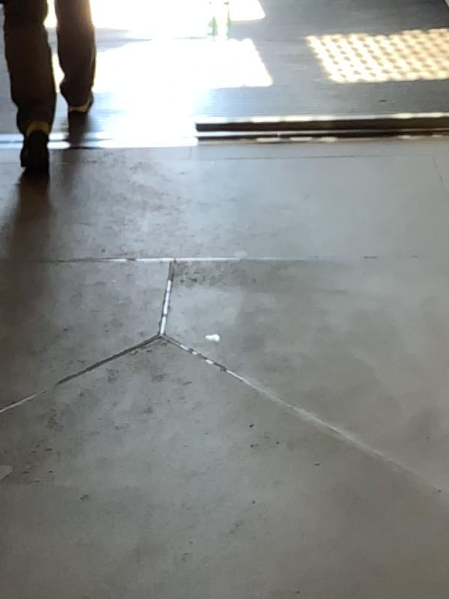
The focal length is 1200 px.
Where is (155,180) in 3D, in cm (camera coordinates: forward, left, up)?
(421, 24, 42)

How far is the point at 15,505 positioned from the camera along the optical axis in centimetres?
264

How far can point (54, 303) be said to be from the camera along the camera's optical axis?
344cm

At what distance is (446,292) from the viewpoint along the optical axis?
343 centimetres

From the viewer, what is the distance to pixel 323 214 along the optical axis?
3.92 meters

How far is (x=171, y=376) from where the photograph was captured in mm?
3083

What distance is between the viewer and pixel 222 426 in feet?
9.46

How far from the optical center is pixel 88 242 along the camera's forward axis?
379 centimetres

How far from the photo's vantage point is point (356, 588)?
239cm

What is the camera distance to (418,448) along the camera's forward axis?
109 inches
